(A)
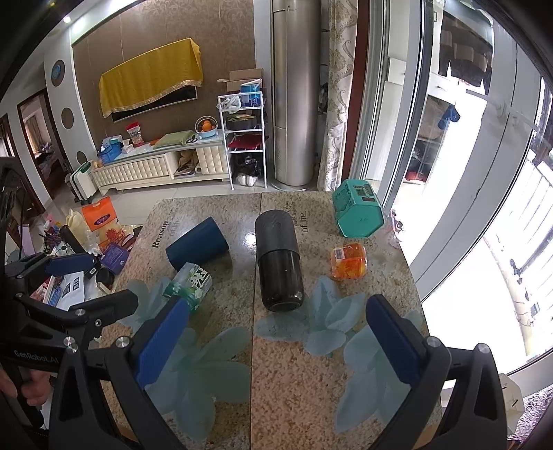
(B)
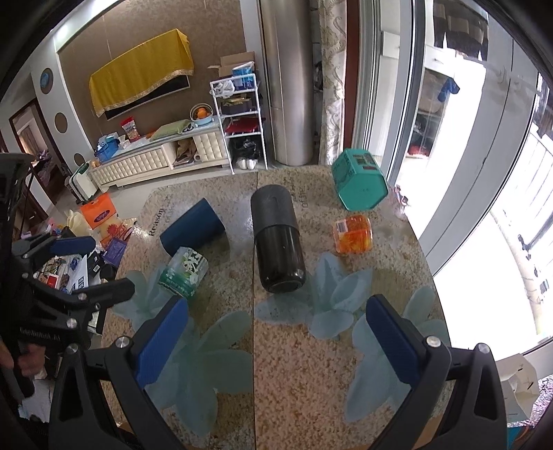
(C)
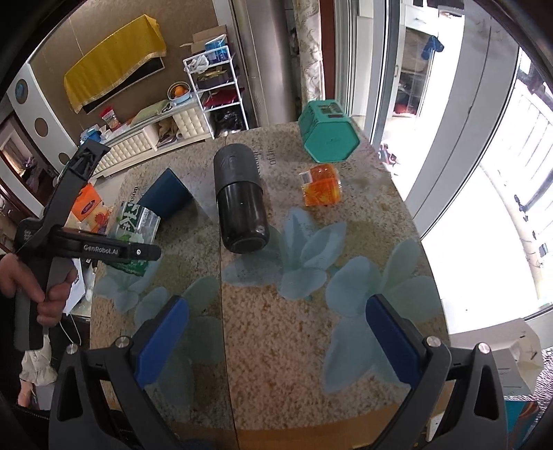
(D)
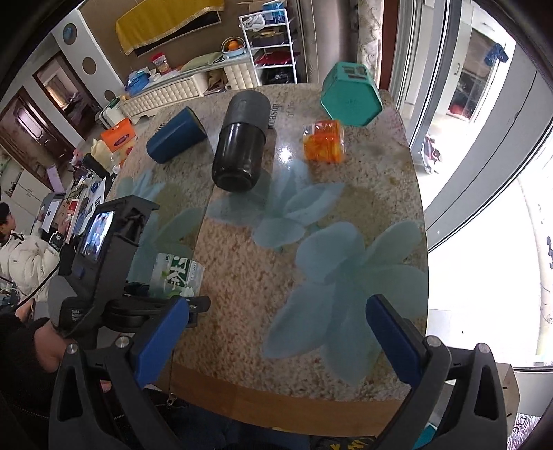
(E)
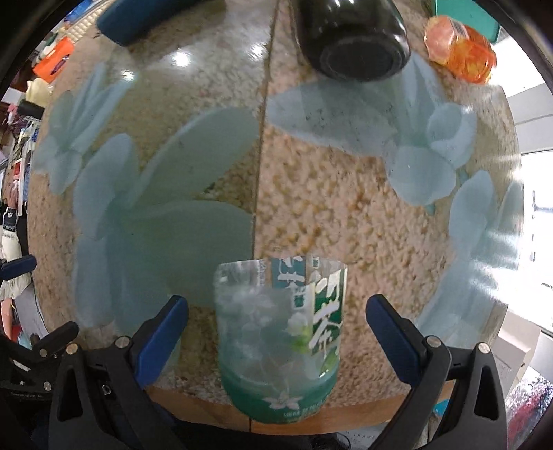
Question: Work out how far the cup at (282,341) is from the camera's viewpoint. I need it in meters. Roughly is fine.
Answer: approximately 0.07 meters

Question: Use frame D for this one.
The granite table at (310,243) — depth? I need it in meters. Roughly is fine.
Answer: approximately 0.27 meters

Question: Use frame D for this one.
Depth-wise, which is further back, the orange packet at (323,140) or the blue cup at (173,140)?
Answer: the blue cup

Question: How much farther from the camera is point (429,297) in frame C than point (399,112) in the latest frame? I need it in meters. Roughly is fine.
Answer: 0.13 meters

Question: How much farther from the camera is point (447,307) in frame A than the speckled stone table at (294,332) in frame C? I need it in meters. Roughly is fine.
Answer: 0.39 meters

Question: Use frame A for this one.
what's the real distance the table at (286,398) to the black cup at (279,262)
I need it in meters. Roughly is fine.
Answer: approximately 0.22 meters

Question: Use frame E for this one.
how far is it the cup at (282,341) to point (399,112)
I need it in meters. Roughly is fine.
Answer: approximately 0.16 meters

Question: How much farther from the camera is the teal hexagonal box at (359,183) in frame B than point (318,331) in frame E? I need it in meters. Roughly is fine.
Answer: 0.29 meters

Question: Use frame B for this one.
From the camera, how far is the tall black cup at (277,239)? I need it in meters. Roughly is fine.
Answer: approximately 0.31 meters

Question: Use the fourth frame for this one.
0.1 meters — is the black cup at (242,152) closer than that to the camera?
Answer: no

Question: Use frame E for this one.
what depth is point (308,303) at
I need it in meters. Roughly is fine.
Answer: approximately 0.07 meters

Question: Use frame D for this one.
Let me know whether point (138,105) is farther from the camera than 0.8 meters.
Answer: yes

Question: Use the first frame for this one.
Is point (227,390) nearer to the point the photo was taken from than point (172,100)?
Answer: yes

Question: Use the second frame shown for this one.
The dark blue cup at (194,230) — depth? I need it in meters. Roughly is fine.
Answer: approximately 0.36 meters

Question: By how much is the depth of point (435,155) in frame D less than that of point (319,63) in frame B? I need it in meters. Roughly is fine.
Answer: 0.29 meters

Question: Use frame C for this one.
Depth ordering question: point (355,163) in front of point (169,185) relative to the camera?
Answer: no

